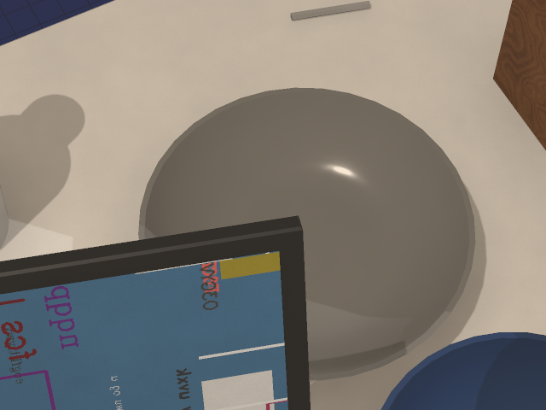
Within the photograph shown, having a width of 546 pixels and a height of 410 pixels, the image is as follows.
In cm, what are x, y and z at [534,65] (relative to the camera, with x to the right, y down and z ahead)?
(13.6, -7.3, 77.4)

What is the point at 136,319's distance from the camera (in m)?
0.539

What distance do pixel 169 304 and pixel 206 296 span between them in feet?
0.044

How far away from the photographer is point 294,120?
30.93 inches

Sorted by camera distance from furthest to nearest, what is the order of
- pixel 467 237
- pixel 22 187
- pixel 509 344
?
pixel 22 187 > pixel 467 237 > pixel 509 344

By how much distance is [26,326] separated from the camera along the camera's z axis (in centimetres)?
53.2

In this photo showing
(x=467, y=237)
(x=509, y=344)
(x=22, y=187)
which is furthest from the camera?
(x=22, y=187)

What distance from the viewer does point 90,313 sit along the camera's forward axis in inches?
21.00

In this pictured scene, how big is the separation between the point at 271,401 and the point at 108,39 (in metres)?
0.321

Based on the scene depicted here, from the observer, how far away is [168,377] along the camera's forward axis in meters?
0.561

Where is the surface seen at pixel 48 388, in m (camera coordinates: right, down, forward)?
(-0.083, 0.068, 0.553)

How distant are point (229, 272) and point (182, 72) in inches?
12.25

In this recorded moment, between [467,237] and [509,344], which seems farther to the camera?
[467,237]

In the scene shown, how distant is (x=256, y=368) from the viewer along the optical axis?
0.566 meters

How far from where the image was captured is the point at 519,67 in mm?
790

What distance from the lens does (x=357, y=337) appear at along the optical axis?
0.735 metres

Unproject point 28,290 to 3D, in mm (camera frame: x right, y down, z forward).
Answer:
(-86, 30, 521)

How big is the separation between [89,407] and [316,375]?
0.162 metres

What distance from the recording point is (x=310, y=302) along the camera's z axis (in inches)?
29.52

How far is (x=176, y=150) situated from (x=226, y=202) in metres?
0.039

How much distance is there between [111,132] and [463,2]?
0.217m

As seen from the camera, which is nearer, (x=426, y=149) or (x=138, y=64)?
(x=426, y=149)
